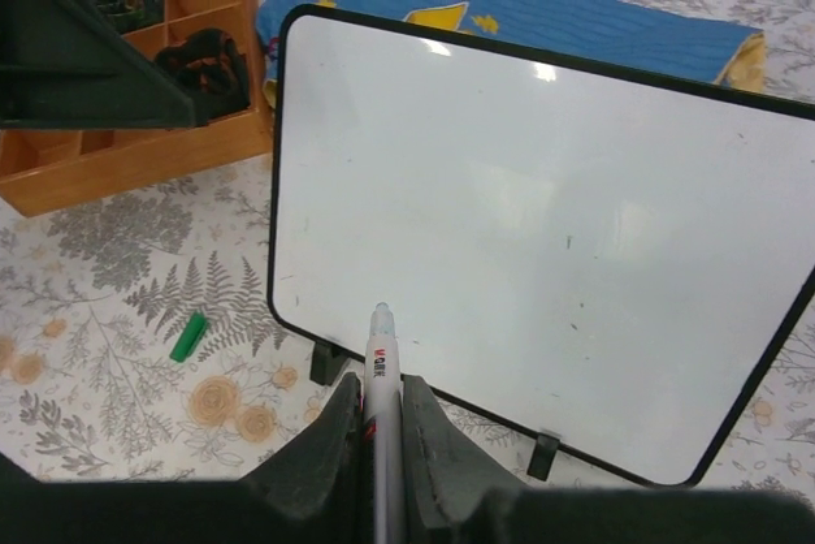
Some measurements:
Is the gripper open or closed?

The gripper is closed around an object.

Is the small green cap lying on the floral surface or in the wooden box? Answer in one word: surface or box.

Surface

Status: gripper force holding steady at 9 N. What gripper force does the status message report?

The reported gripper force is 9 N.

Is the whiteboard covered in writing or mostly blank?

Mostly blank

Can you estimate how wide the whiteboard at column 560, row 247 actually is, in centimetres?

approximately 20.6cm

What is the true 3D distance from the green marker cap at column 187, row 336 to the whiteboard at column 560, row 247, in centimetres?

approximately 29.6cm

